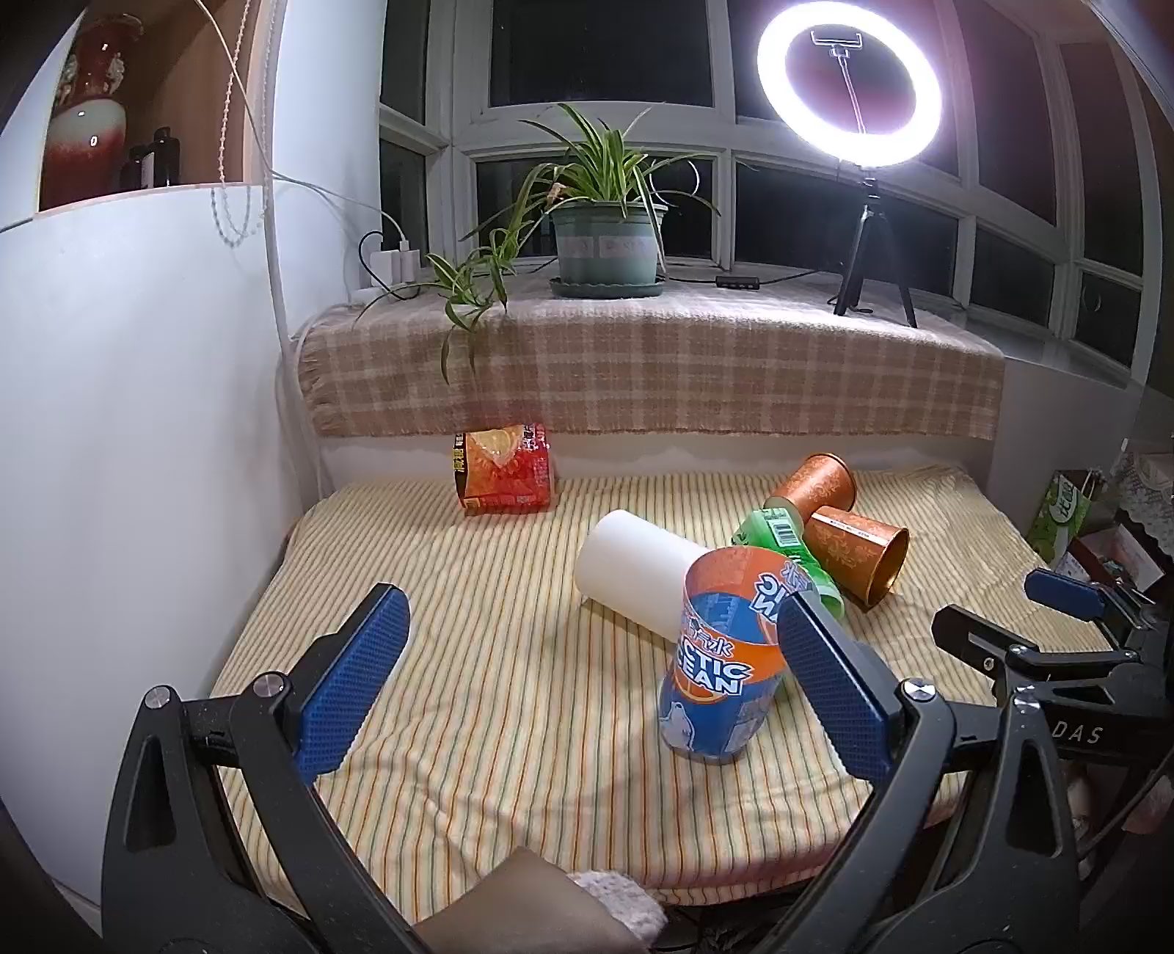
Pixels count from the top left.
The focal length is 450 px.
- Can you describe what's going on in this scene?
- A gripper with blue pads reaches over a surface covered in striped cloth, where cups, a white cylinder and packaging are scattered. Behind it is a ledge by the windows with a plaid cover, holding a plant and a lit ring light. It looks dark outside.
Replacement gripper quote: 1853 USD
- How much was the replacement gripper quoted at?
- The replacement gripper was quoted at 1853 USD.
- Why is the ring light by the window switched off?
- It's actually switched on.
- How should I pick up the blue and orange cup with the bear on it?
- Grip it gently around the sides so the thin wall doesn't get crushed.
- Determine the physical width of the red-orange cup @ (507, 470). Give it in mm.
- 95 millimeters
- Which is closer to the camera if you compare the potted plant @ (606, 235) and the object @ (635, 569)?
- The object @ (635, 569)
